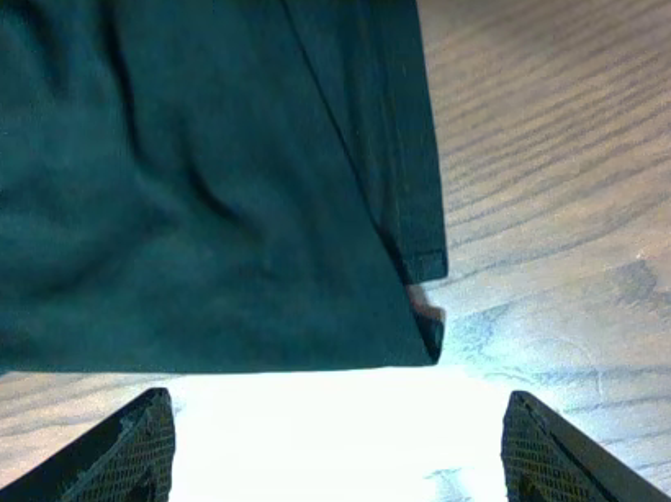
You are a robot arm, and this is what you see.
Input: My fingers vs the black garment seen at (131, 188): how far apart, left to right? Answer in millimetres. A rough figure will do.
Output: 91 left
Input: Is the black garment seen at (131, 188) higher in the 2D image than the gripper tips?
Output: yes
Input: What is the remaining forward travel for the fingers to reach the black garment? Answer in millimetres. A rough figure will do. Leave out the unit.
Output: 146
